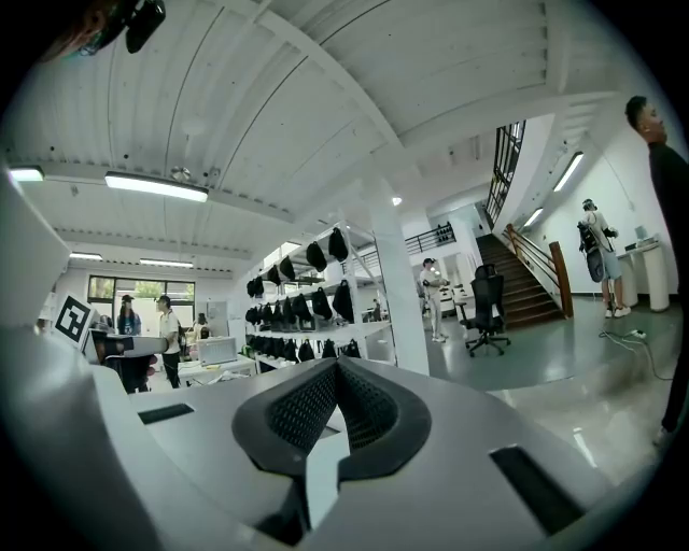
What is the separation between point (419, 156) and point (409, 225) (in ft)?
19.53

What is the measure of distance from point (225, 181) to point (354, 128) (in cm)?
159.9

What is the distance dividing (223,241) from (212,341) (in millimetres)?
2277

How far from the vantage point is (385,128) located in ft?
3.85

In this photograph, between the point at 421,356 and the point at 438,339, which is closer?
the point at 421,356

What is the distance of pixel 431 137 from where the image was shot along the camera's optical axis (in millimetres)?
1182

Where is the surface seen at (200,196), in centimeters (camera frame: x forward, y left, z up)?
(126.5, 146.4, 82.8)

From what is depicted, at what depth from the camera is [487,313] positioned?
61.55 inches

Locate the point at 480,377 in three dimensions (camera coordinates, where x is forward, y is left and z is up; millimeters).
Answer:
(1155, -1350, -987)

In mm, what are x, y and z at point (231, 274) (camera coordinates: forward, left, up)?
(4639, 3536, 46)

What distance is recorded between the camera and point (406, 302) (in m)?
1.33

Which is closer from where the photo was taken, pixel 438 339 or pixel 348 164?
pixel 348 164

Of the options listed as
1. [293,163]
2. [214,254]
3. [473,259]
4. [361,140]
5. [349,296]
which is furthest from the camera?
[214,254]

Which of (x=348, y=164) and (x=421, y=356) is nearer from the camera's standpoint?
(x=421, y=356)

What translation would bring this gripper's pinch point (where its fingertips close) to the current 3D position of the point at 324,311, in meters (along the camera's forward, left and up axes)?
(1.100, 0.129, -0.212)

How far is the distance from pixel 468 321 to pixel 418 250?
5324mm

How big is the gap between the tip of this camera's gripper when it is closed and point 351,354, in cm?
100.9

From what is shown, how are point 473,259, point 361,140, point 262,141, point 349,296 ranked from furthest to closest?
point 473,259
point 361,140
point 262,141
point 349,296

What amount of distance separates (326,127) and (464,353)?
316.4 centimetres

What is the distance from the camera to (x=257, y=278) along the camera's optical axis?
2.05 metres

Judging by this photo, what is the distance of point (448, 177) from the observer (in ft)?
16.30

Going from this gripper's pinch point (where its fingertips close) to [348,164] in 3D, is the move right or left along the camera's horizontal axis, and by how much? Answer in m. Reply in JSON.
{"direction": "right", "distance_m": 0.075}

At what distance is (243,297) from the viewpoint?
15.507 feet

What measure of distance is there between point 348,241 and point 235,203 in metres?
1.72

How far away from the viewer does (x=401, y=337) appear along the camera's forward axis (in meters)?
1.32

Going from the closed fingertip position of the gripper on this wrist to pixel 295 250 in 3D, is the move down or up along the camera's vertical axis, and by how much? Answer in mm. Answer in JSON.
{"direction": "up", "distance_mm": 315}

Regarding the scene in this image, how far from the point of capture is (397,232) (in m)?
1.44
